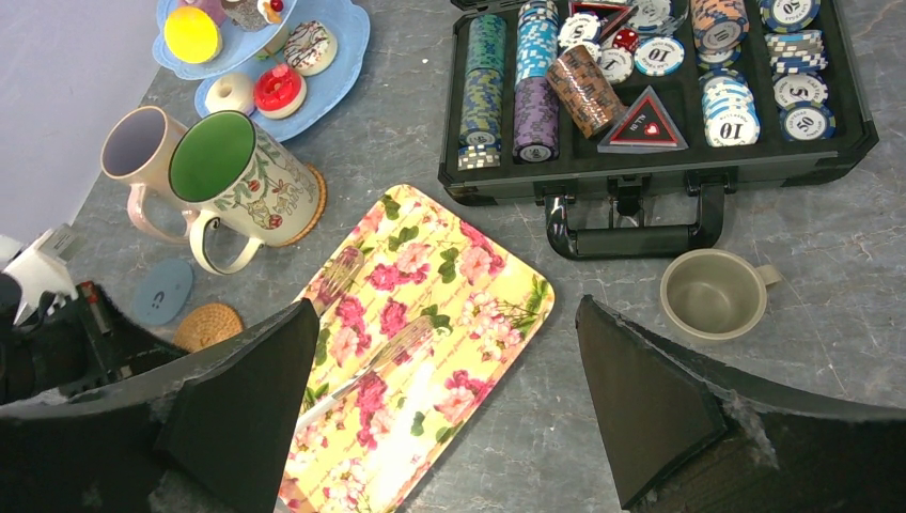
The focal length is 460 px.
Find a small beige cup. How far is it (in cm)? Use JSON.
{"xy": [712, 283], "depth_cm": 35.9}
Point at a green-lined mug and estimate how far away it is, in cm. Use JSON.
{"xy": [240, 179], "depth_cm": 41.7}
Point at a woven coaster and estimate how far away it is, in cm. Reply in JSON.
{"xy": [212, 323], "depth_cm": 50.9}
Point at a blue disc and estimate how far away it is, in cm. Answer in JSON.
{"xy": [165, 288], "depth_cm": 55.3}
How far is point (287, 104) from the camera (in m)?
0.566
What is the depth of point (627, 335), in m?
0.109
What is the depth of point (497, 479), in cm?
37.1
